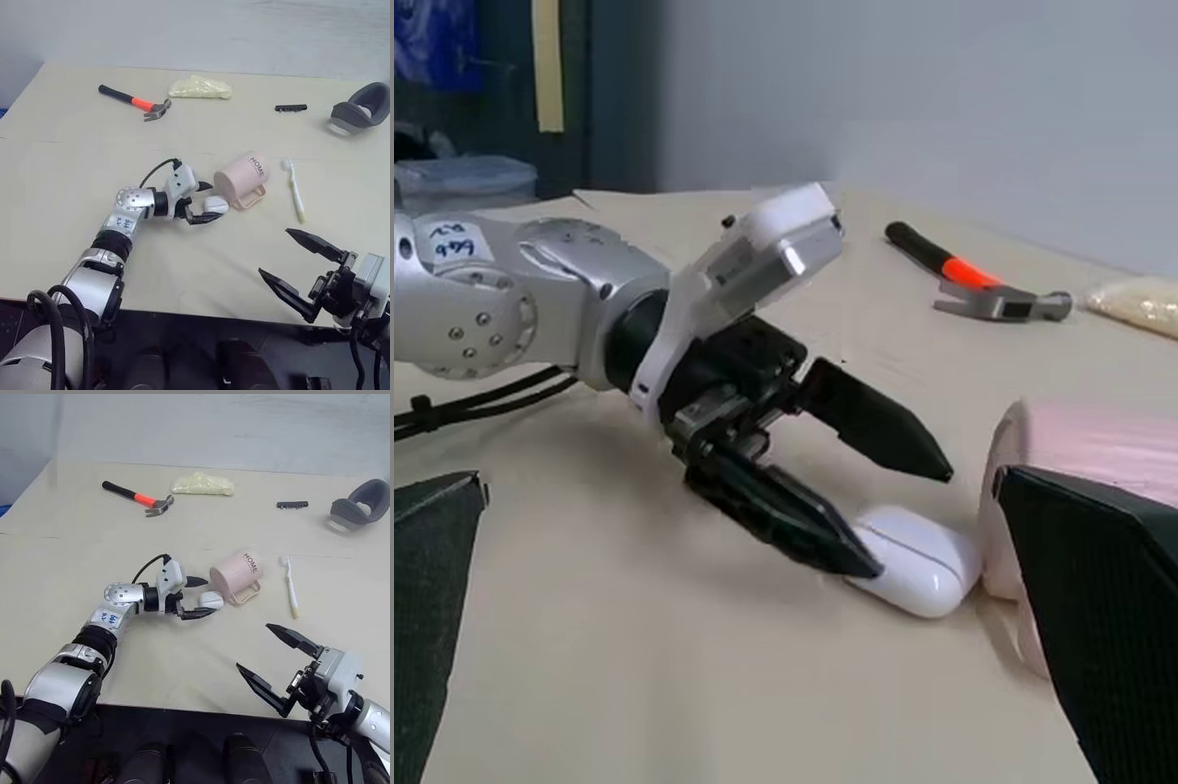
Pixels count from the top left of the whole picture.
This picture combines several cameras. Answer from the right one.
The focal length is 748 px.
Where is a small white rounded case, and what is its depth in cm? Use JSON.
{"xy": [918, 560], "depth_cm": 27.5}
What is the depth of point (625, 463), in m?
0.358
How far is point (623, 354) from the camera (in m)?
0.297
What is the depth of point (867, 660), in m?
0.258
